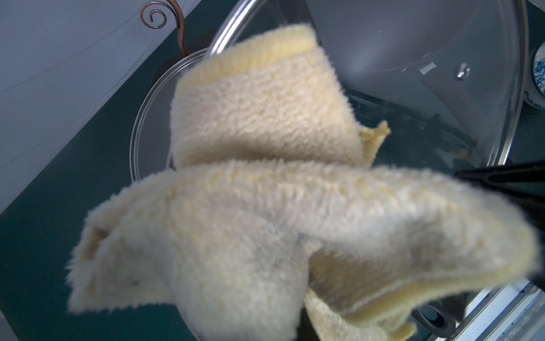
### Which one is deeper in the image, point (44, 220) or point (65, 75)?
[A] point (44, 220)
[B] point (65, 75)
A

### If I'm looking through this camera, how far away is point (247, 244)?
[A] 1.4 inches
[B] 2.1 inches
B

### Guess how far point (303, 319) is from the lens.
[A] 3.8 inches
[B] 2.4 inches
B

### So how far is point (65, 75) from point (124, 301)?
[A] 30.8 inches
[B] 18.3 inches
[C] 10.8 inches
B

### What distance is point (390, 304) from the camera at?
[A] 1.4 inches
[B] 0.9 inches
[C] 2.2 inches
C

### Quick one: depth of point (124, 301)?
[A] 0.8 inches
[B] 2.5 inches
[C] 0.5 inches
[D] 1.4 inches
B

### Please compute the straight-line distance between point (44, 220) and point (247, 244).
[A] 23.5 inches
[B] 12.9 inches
A

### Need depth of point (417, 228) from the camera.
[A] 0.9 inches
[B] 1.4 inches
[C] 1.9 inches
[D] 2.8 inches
C

